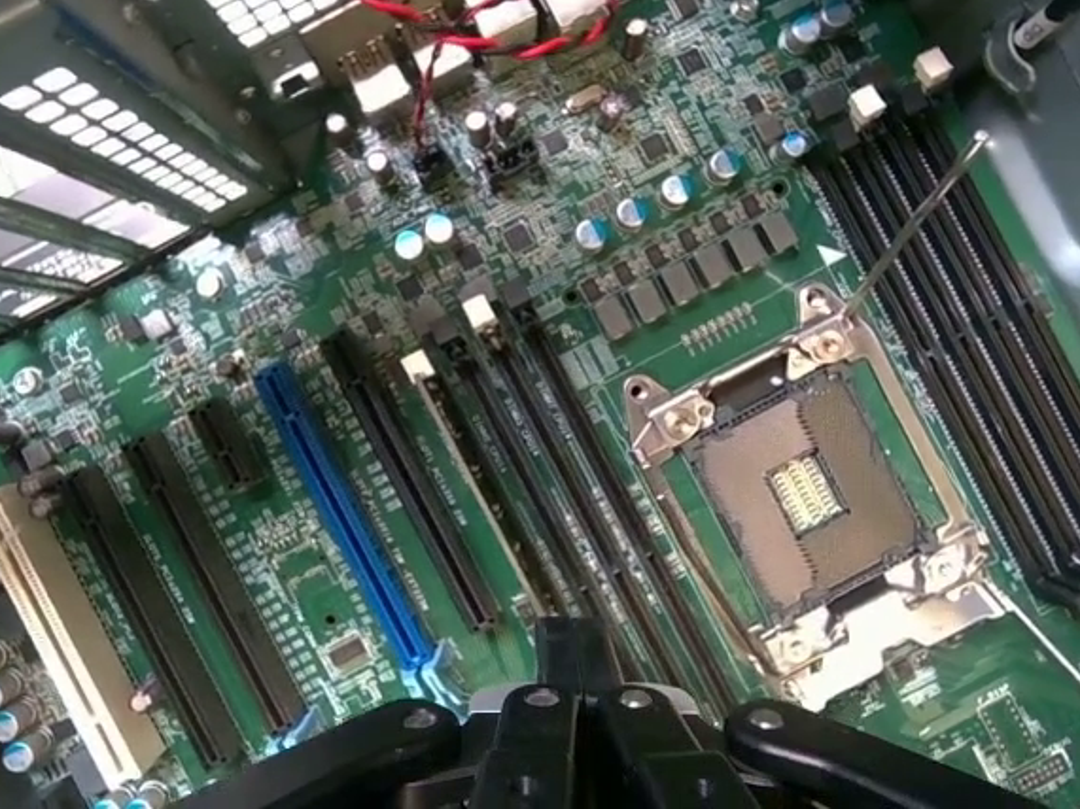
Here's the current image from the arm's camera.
From which side should air be blown at the cpu socket to move it toward the photo's middle, left or right?
a) right b) left
Answer:
a
Poking the cpu socket so it moves away from the image's vertical centre line: left or right side?
a) left b) right
Answer:
a
